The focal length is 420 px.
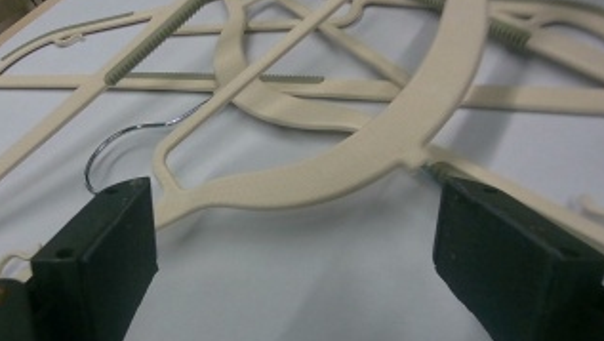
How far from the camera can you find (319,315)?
138mm

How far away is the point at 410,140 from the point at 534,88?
77 millimetres

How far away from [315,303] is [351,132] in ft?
0.266

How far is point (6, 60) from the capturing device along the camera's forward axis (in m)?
0.311

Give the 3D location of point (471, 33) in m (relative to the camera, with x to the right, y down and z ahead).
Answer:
(0.060, -0.049, 0.154)

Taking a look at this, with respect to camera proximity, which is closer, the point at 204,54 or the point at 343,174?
the point at 343,174

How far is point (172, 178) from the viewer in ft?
0.620

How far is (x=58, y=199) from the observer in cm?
19.9

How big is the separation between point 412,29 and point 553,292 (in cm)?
18.6

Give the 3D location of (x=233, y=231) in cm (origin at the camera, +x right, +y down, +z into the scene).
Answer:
(-2.8, 2.5, 16.6)

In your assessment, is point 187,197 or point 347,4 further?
point 347,4

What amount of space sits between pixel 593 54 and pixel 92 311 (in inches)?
8.44

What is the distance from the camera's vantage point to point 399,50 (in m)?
0.220

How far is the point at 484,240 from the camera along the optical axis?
3.40 inches

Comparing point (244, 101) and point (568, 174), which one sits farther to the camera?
point (244, 101)

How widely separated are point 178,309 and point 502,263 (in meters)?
0.112

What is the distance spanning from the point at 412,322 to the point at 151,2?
30.7 centimetres

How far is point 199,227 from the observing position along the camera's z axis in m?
0.170

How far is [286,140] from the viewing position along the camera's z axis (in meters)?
0.194

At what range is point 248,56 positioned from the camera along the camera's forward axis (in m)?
0.245

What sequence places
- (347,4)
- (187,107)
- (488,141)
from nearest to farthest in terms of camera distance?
(488,141) < (187,107) < (347,4)

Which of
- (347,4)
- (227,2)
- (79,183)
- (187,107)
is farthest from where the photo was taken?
(227,2)

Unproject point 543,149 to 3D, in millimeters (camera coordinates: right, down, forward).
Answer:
(90, -8, 164)
